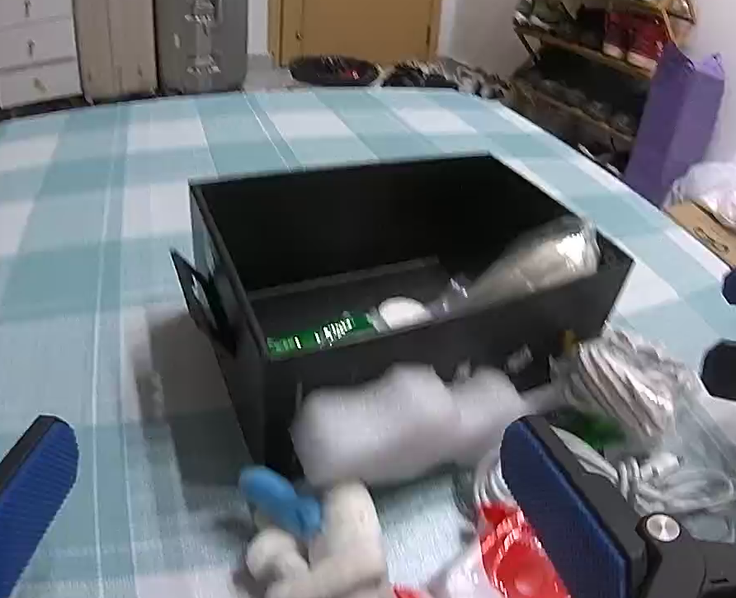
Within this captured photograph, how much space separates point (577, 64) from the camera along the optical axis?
5.277 ft

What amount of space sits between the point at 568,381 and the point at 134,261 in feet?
0.818

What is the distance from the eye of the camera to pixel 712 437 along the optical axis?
0.752ft

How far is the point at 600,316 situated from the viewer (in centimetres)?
22.6

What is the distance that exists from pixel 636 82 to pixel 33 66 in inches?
84.64

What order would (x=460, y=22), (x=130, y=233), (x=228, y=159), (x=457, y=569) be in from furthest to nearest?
(x=460, y=22)
(x=228, y=159)
(x=130, y=233)
(x=457, y=569)

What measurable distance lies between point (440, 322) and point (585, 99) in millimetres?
1644

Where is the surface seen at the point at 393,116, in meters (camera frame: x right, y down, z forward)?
(0.032, -0.204, 0.547)

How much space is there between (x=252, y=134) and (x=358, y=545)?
1.355 feet

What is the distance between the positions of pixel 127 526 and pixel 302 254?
16.2cm

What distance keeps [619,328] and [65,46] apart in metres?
1.923

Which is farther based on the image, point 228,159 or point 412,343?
point 228,159

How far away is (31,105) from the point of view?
1522 mm

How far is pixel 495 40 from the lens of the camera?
2.162 m

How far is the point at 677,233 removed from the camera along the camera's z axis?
16.49 inches

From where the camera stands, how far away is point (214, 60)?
5.527 ft

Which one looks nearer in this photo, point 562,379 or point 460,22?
point 562,379

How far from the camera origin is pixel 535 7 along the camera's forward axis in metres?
1.552

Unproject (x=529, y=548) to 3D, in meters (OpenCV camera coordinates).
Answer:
(0.058, 0.085, 0.153)

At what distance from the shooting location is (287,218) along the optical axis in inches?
9.74

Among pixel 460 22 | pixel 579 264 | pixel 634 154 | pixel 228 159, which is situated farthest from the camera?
pixel 460 22

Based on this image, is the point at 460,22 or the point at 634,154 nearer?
the point at 634,154

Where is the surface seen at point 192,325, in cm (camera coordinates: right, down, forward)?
(-9.0, 1.4, 24.9)
